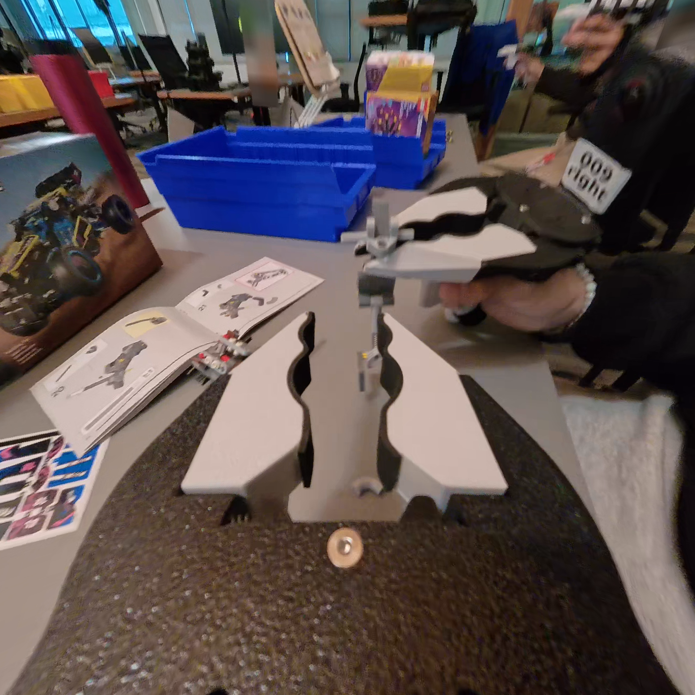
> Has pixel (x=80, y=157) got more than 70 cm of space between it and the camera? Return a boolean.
false
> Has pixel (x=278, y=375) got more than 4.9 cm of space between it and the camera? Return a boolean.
true
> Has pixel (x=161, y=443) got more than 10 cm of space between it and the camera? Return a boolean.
false
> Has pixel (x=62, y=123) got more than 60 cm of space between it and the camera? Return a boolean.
true
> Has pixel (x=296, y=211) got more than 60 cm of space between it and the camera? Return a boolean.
false
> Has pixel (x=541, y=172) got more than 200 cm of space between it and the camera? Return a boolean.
false
